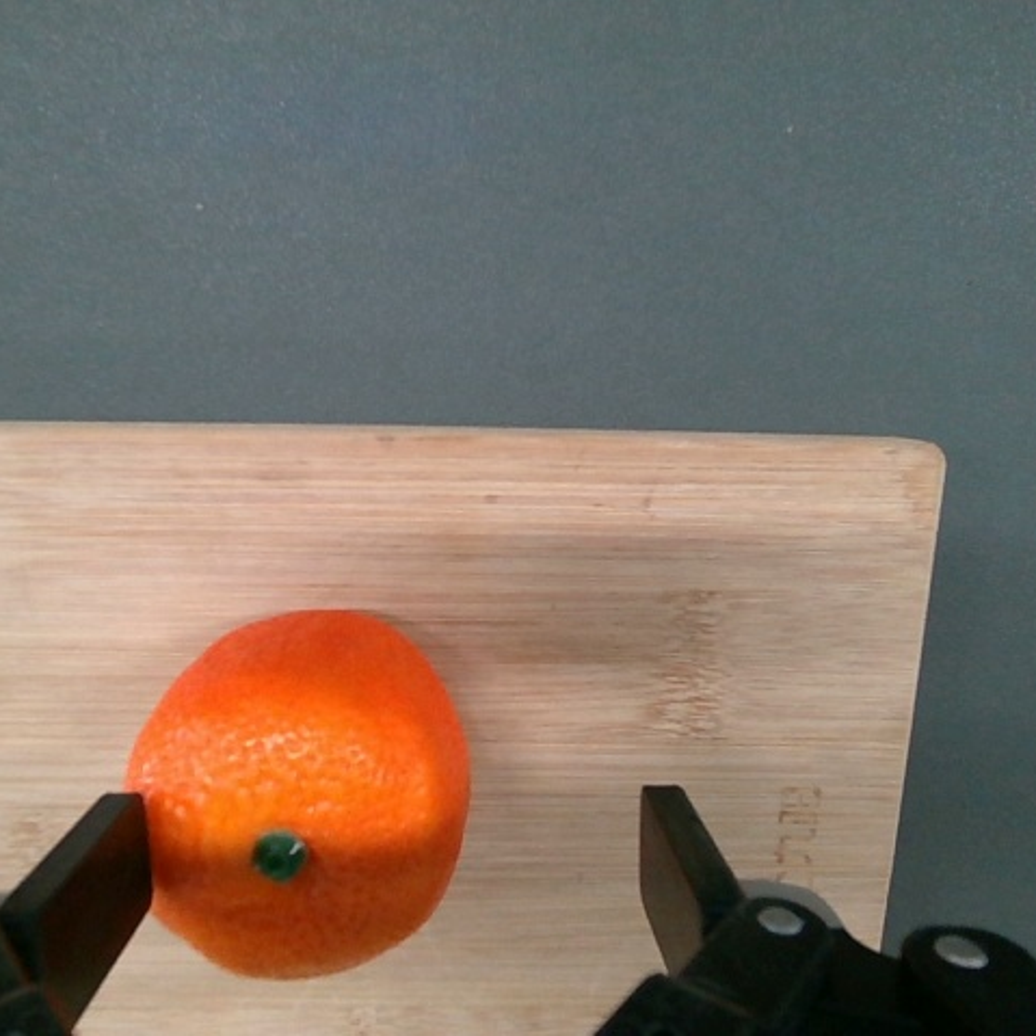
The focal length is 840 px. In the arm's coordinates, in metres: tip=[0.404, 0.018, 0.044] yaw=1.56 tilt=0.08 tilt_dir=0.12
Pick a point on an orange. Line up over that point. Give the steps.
Orange: at (299, 790)
Where the gripper would land: (399, 843)
Offset right in the picture ≈ -0.016 m
Offset up in the picture ≈ 0.021 m
Picture right, in the arm's axes = (cos(yaw), sin(yaw)) = (cos(1.56), sin(1.56)) = (0.011, 1.000)
Picture up, in the arm's axes = (-sin(yaw), cos(yaw)) = (-1.000, 0.011)
Move = offset right × picture right + offset up × picture up = -0.016 × (0.011, 1.000) + 0.021 × (-1.000, 0.011) = (-0.021, -0.016) m
Goal = tip + move = (0.404, 0.018) + (-0.021, -0.016) = (0.383, 0.002) m
Distance to move = √((-0.021)² + (-0.016)²) = 0.026 m
Lined up before the move (within 0.02 m)? 0.026 ≥ 0.02, so no
